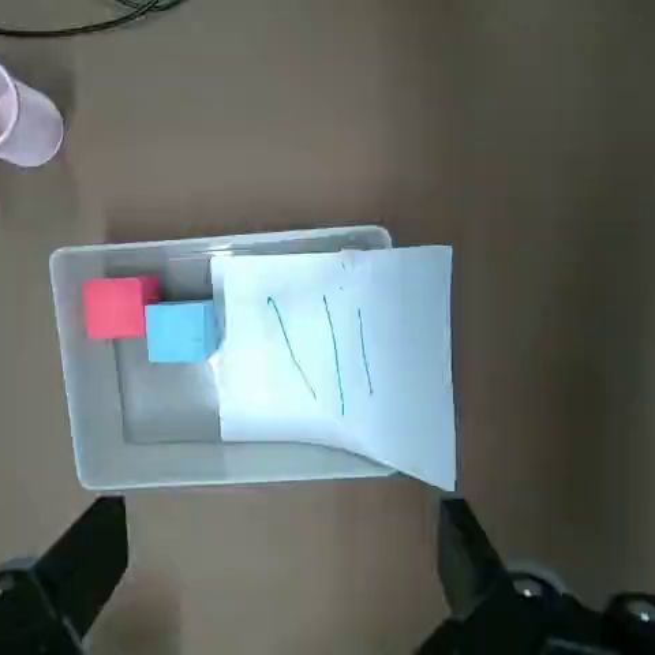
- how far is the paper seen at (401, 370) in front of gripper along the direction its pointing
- The paper seen at (401, 370): 334 millimeters.
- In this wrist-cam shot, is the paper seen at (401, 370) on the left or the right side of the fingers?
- Right!
